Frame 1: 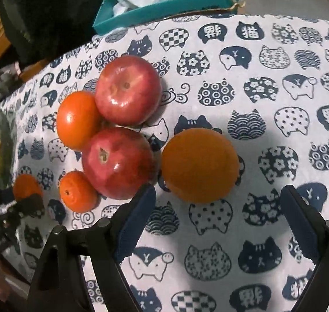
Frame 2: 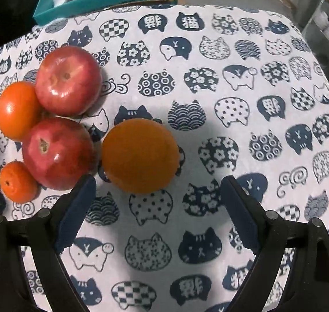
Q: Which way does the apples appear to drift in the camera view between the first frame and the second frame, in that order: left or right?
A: Left
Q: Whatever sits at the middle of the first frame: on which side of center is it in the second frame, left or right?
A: Left
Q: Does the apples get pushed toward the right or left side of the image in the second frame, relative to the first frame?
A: Left
